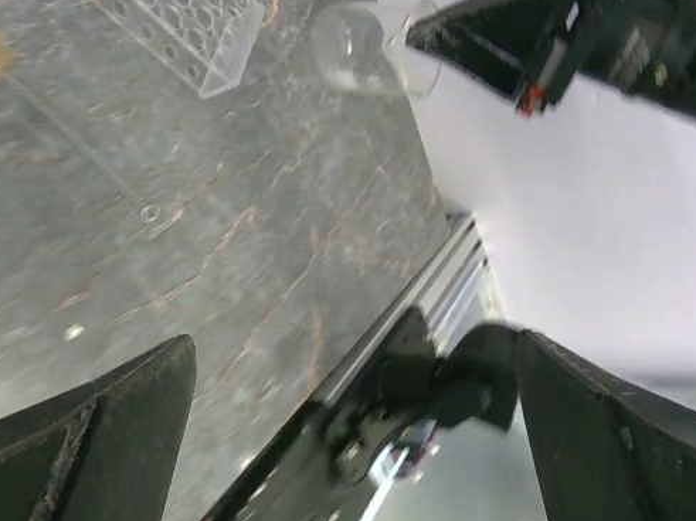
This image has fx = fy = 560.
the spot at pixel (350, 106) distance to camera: 55 centimetres
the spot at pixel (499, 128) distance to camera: 66 centimetres
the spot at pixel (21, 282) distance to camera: 29 centimetres
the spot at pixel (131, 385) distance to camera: 11 centimetres
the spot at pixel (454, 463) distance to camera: 64 centimetres
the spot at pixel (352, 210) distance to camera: 53 centimetres
